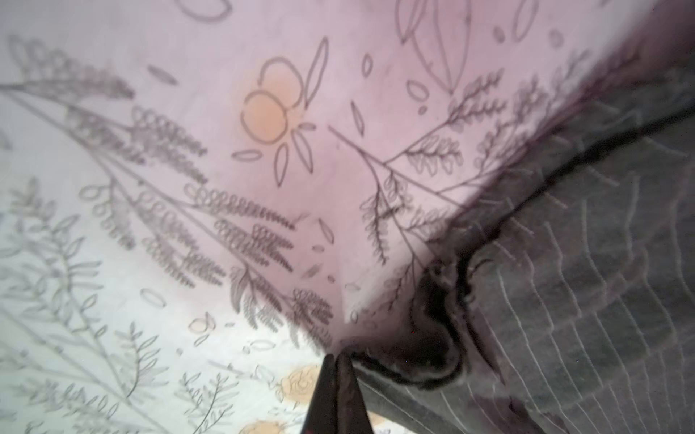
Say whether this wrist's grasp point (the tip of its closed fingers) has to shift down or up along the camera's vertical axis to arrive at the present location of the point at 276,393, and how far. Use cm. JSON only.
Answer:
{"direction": "down", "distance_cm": 1.8}

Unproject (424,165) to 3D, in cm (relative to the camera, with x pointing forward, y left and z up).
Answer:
(7.0, -2.5, 1.7)

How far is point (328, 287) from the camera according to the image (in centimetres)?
8.5

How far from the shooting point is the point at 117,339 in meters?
0.08

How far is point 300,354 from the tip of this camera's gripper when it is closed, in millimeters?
15

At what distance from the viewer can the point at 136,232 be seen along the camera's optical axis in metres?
0.06

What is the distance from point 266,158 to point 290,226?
0.76 inches

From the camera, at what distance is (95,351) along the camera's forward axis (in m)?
0.08

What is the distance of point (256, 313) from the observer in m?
0.08

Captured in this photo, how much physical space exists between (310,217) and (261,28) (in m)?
0.04

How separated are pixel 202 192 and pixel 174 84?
2.3cm

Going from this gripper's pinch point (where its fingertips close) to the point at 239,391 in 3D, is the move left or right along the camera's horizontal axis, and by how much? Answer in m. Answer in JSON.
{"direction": "left", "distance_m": 0.041}

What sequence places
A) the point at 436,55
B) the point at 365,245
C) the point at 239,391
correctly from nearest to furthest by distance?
1. the point at 436,55
2. the point at 365,245
3. the point at 239,391

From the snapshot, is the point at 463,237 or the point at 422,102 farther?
the point at 463,237

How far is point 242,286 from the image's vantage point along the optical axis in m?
0.08

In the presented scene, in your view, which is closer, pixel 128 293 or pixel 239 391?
pixel 128 293

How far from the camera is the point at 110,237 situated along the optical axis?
6.3 cm

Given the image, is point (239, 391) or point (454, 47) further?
point (239, 391)

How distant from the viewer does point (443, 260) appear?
0.09 metres

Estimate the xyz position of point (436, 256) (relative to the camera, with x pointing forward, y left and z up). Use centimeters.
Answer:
(8.7, -3.5, -0.9)

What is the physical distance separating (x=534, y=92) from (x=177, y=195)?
3.83 inches

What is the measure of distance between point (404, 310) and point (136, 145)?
0.317ft

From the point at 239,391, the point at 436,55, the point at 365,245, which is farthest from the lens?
the point at 239,391

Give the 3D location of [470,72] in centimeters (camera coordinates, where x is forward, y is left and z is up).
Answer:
(6.0, -3.3, 3.6)

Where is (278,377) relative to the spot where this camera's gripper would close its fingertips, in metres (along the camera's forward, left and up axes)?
(0.009, 0.024, -0.008)

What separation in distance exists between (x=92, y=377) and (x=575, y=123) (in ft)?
0.57

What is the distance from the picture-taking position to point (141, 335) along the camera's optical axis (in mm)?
80
